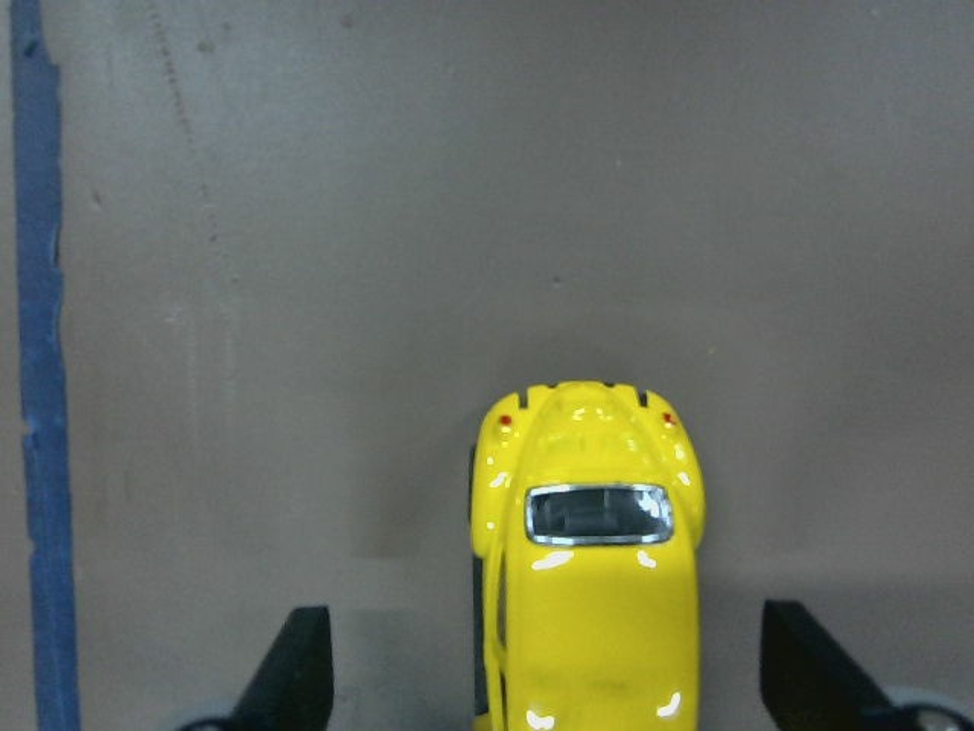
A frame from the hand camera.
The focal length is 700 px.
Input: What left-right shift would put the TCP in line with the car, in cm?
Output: 0.6 centimetres right.
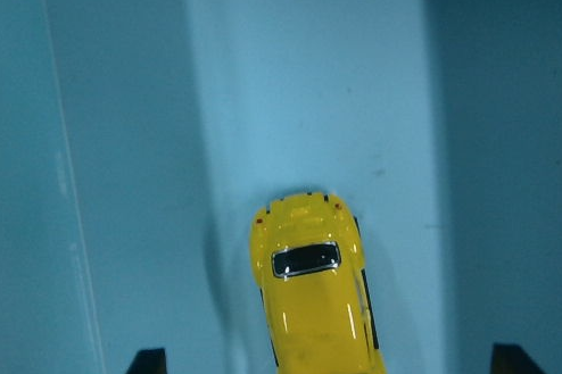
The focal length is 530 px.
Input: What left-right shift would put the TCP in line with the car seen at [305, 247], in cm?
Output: 0.5 centimetres left.
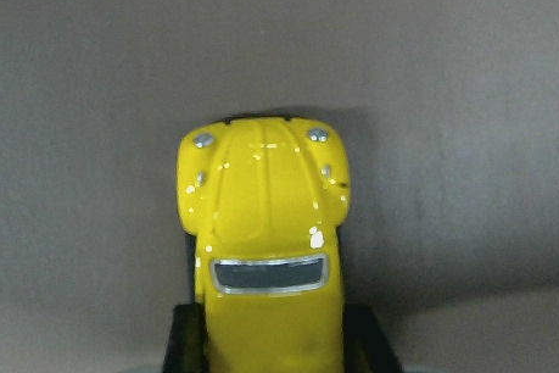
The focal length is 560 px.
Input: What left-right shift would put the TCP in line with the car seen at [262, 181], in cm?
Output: 0.5 centimetres left.
